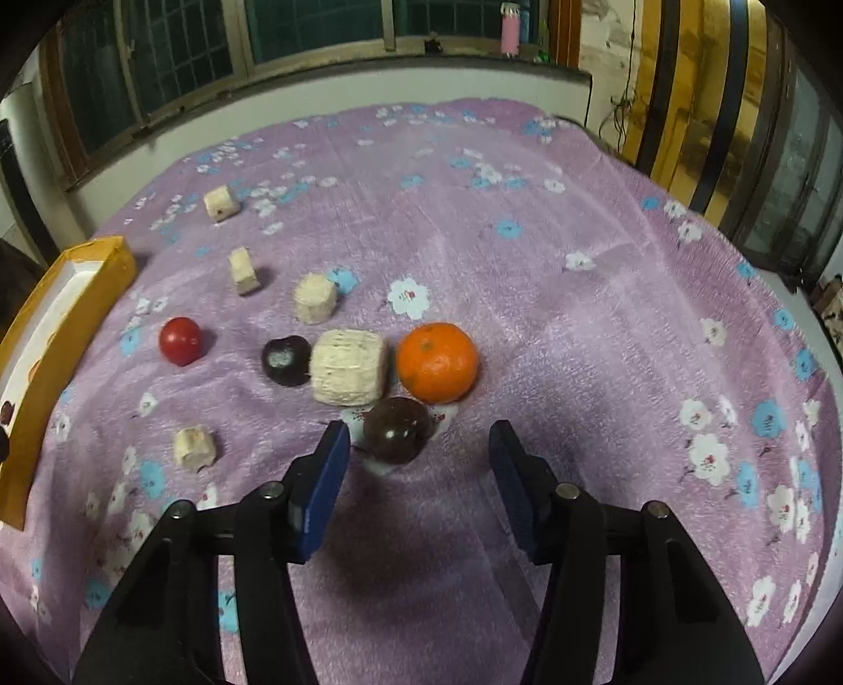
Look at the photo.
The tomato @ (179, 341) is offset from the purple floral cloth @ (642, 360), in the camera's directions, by 0.244 m left, 0.010 m up and 0.012 m forward.
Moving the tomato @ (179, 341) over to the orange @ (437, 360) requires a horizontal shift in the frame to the right.
